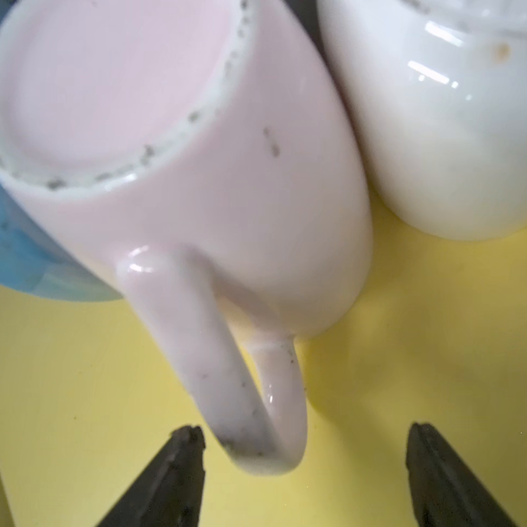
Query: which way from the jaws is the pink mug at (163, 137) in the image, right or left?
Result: left
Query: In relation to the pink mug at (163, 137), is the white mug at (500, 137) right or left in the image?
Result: right
